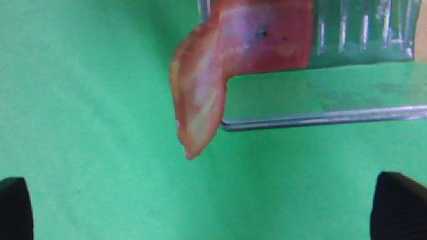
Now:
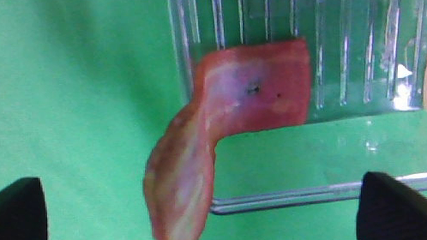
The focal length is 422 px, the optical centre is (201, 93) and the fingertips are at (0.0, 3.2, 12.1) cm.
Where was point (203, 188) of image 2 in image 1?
[216, 101]
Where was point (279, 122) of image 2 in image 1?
[283, 64]
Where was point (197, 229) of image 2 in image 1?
[210, 132]
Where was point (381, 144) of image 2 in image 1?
[374, 85]
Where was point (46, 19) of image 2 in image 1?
out of view
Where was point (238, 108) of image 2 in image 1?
[248, 50]
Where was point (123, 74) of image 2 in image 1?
[147, 11]
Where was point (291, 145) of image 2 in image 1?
[292, 84]
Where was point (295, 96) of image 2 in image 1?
[298, 40]
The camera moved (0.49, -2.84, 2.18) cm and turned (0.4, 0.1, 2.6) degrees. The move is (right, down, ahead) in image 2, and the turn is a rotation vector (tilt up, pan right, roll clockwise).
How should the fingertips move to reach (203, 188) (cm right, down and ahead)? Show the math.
Same point in image 1: (216, 101)
Lens distortion: small
With the camera's turn undone = (216, 101) rotated by (-0.4, -0.1, -2.6) degrees = (216, 103)
Disparity in y = 103 - 188 = -85 px
Pixels from centre = 103 - 93 = 10 px
Depth = (focal length * move down - pixels from centre * move ahead) / disparity = (422 * (-2.84) - 10 * 2.18) / (-85) = (-1198.48 - 21.8) / (-85) = -1220.28 / (-85) = 14.4 cm
Right of the camera = (x - centre x) * depth / focal length = (203 - 201) * 14.4 / 422 = 0.1 cm
Down from the camera = (y - centre y) * depth / focal length = (188 - 93) * 14.4 / 422 = 3.2 cm
Offset = (right, down, depth) - fingertips = (0.1, 3.2, 14.4) - (0.0, 3.2, 12.1) = (0.1, 0.0, 2.3) cm
Would the fingertips close on that exact spot? no
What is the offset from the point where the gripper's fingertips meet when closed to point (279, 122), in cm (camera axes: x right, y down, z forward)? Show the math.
Same point in image 1: (283, 64)
Lens distortion: small
With the camera's turn undone = (283, 64) rotated by (-0.4, -0.1, -2.6) degrees = (281, 63)
Disparity in y = 63 - 122 = -59 px
Pixels from centre = 63 - 93 = -30 px
Depth = (focal length * move down - pixels from centre * move ahead) / disparity = (422 * (-2.84) - (-30) * 2.18) / (-59) = (-1198.48 - (-65.4)) / (-59) = -1133.08 / (-59) = 19.2 cm
Right of the camera = (x - centre x) * depth / focal length = (279 - 201) * 19.2 / 422 = 3.5 cm
Down from the camera = (y - centre y) * depth / focal length = (122 - 93) * 19.2 / 422 = 1.3 cm
Offset = (right, down, depth) - fingertips = (3.5, 1.3, 19.2) - (0.0, 3.2, 12.1) = (3.5, -1.9, 7.1) cm
Would the fingertips close on that exact spot? no
